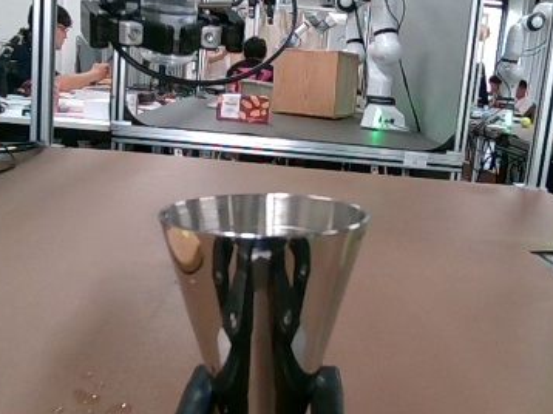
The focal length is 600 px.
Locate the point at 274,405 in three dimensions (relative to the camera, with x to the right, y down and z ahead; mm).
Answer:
(0, 43, 133)

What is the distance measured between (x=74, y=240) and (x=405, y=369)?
44.7cm

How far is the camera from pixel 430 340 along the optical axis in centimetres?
54.0

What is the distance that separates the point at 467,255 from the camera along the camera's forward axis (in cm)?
81.4

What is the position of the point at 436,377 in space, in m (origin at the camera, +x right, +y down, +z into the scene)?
(0.126, 0.134, 0.473)

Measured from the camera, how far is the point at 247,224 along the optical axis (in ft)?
0.491

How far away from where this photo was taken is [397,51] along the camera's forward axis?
2623 mm

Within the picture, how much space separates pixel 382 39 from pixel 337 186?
5.132 ft

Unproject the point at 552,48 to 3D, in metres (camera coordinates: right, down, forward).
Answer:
(0.659, -0.378, 1.376)

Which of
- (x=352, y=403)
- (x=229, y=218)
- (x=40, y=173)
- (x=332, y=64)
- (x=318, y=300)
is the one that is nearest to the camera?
(x=318, y=300)

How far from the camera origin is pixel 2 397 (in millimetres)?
403

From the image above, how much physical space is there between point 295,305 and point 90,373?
361 mm

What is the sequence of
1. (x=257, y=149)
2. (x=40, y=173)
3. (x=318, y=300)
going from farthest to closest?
(x=257, y=149), (x=40, y=173), (x=318, y=300)

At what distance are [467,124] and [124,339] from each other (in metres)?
1.827

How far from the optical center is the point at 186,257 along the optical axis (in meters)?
0.122

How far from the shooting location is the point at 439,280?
708 mm

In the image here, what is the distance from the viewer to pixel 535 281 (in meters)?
0.728

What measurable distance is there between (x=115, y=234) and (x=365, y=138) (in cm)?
167.1

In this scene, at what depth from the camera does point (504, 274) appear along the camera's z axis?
2.453 feet

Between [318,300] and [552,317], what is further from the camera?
[552,317]

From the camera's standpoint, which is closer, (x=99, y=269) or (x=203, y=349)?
(x=203, y=349)

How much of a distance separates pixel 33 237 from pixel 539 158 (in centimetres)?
118.1

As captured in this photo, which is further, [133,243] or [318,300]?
[133,243]
